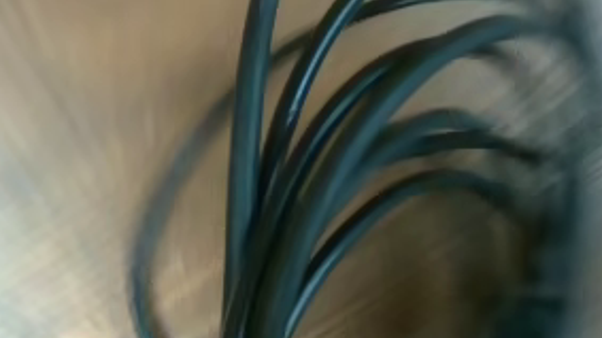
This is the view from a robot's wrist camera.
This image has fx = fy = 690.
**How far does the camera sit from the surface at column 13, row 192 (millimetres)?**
approx. 153 millimetres

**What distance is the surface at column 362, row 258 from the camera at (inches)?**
approx. 6.9 inches

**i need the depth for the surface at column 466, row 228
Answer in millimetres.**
approx. 181 millimetres

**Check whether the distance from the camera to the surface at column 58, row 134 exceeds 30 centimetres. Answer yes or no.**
no

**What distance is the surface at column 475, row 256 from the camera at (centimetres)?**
approx. 18.3 centimetres

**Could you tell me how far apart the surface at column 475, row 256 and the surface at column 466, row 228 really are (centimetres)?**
approx. 0.8 centimetres

